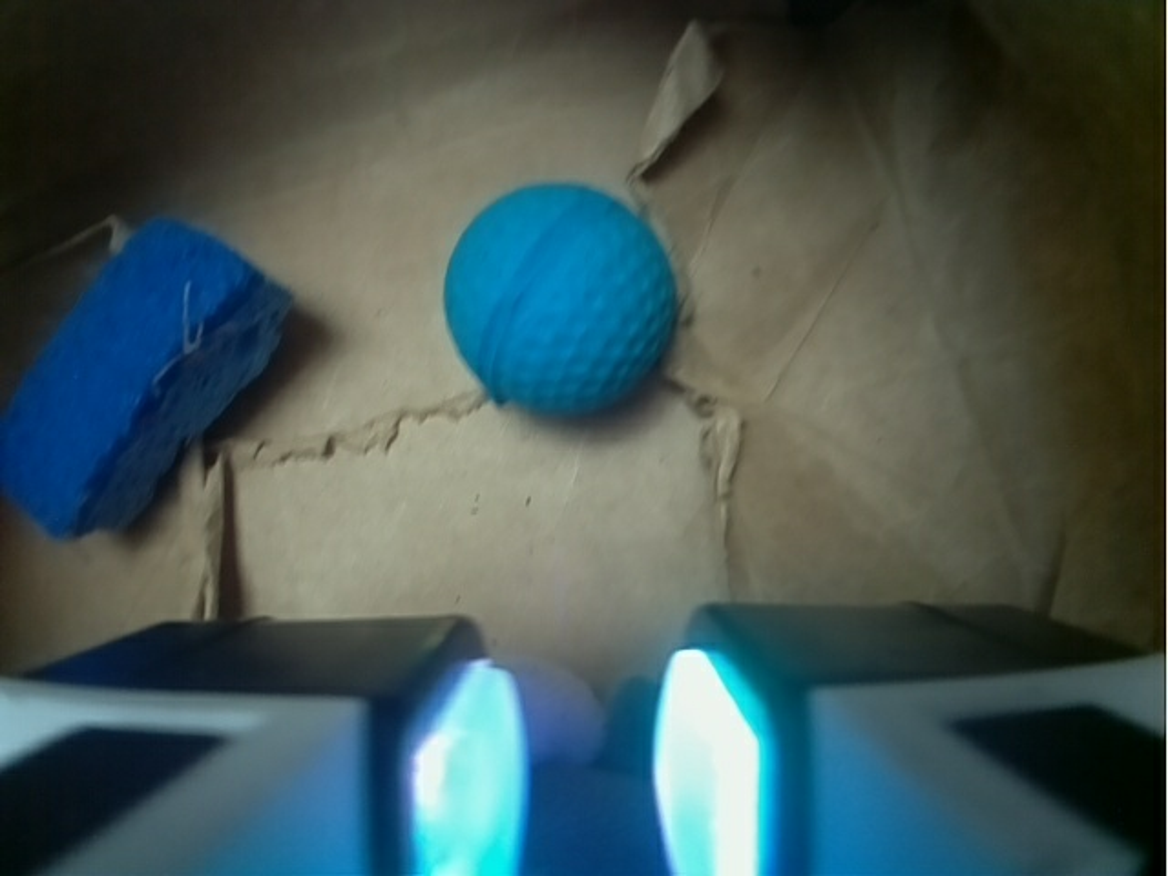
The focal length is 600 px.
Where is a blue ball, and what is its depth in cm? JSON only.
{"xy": [561, 296], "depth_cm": 9.0}
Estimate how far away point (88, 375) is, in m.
0.105
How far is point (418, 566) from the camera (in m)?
0.123
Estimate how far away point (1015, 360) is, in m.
0.109
